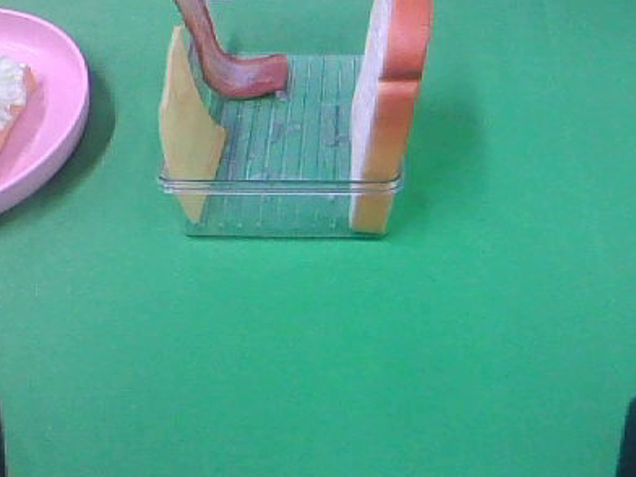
Query: Give me the depth of pixel 23,103.
Result: Depth: 51.4 cm.
Query: How far does pixel 373,70 lie from the point of view of this shot?
Result: Pixel 373,70 sits about 40.3 cm away.
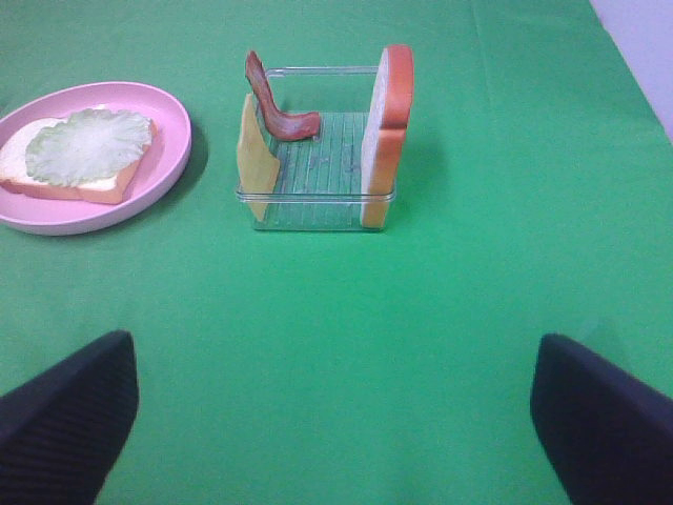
Query: Give me the depth of pixel 118,442.
Result: Depth: 11.1 cm.
Query: How far does pixel 278,293 lie from the point of view of this shot?
Result: Pixel 278,293 sits about 42.2 cm away.
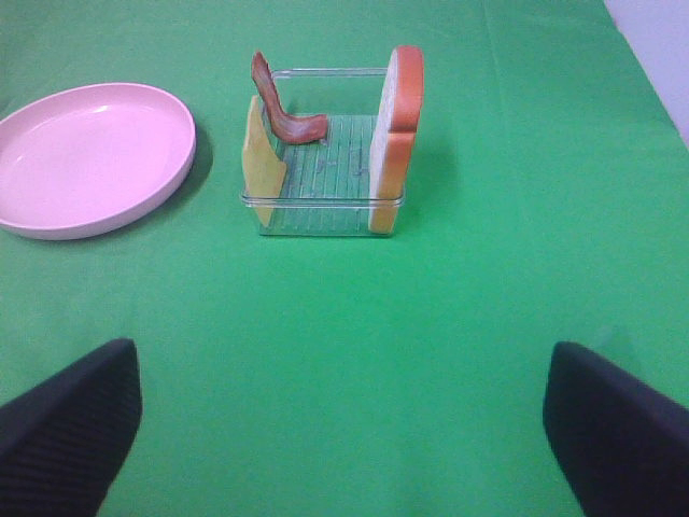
Query: Give me the depth of pixel 388,335.
Result: Depth: 39.7 cm.
Query: How far does pixel 662,260 lie from the point of view of this shot?
Result: Pixel 662,260 sits about 42.7 cm away.
